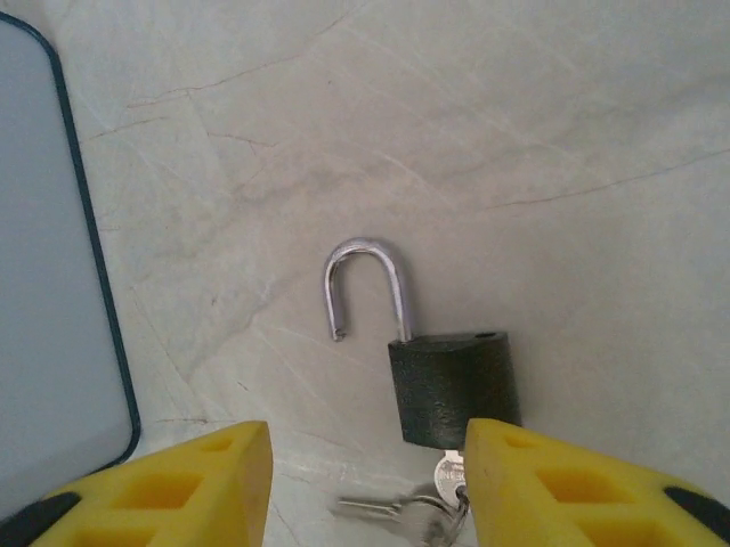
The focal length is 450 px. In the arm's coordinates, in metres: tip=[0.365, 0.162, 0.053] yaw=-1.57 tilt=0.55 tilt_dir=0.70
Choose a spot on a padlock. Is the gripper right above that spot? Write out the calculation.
Padlock: at (454, 386)
Going straight down, the gripper lands at: (406, 401)
Offset right in the image ≈ 0.014 m
Offset up in the image ≈ 0.006 m
Image right, in the arm's axes = (cos(yaw), sin(yaw)) = (cos(-1.57), sin(-1.57)) = (0.001, -1.000)
Image up, in the arm's axes = (-sin(yaw), cos(yaw)) = (1.000, 0.001)
Move = offset right · image right + offset up · image up = 0.014 · (0.001, -1.000) + 0.006 · (1.000, 0.001) = (0.006, -0.014) m
Goal = tip + move = (0.365, 0.162) + (0.006, -0.014) = (0.371, 0.148) m
Length of the move = √(0.006² + (-0.014)²) = 0.015 m
Lined up (within 0.02 m)? 0.015 < 0.02, so yes
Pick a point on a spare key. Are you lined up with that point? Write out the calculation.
Spare key: at (378, 504)
Going straight down, the gripper lands at: (406, 401)
Offset right in the image ≈ -0.013 m
Offset up in the image ≈ -0.038 m
Image right, in the arm's axes = (cos(yaw), sin(yaw)) = (cos(-1.57), sin(-1.57)) = (0.001, -1.000)
Image up, in the arm's axes = (-sin(yaw), cos(yaw)) = (1.000, 0.001)
Move = offset right · image right + offset up · image up = -0.013 · (0.001, -1.000) + (-0.038) · (1.000, 0.001) = (-0.038, 0.013) m
Goal = tip + move = (0.365, 0.162) + (-0.038, 0.013) = (0.327, 0.175) m
Length of the move = √((-0.038)² + 0.013²) = 0.040 m
Lined up (within 0.02 m)? 0.040 ≥ 0.02, so no
